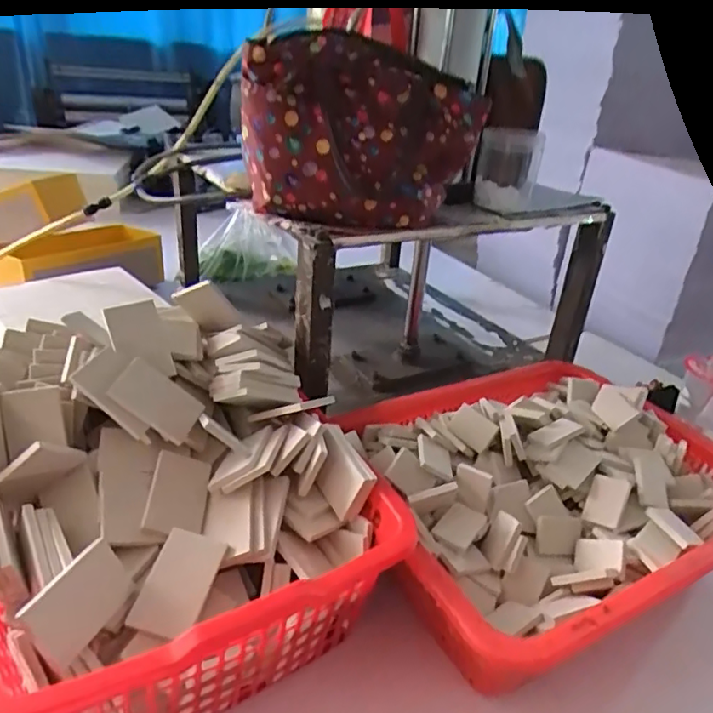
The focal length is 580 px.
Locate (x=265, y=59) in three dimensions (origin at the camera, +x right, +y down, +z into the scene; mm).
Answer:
(-92, -297, 585)

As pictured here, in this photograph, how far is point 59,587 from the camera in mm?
454

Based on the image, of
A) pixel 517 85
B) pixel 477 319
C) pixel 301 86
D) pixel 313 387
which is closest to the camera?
pixel 301 86

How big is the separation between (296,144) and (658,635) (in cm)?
65.1

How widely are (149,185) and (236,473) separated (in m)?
0.54

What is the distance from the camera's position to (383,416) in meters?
0.74

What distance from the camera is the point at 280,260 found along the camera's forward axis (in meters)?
1.23

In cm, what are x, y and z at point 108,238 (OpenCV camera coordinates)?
(-53.3, -25.3, 125.4)

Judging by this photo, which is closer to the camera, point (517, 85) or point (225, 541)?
point (225, 541)

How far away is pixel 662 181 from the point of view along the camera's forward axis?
132.7cm

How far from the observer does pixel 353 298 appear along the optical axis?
3.855 feet

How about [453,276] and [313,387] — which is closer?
[313,387]

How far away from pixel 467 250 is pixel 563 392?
4.152ft

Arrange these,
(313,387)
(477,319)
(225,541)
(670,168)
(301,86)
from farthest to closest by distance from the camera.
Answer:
1. (670,168)
2. (477,319)
3. (313,387)
4. (301,86)
5. (225,541)

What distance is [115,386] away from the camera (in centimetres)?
57.7

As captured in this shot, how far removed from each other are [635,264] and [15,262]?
137.9cm

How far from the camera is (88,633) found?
456 mm

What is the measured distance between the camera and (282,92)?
0.61 meters

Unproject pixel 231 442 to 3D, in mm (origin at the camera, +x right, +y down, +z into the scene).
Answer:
(-134, 93, 628)

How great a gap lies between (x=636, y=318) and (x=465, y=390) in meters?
0.96

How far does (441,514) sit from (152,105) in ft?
7.66

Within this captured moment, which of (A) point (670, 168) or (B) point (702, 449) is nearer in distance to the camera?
(B) point (702, 449)

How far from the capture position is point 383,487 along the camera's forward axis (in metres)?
0.57
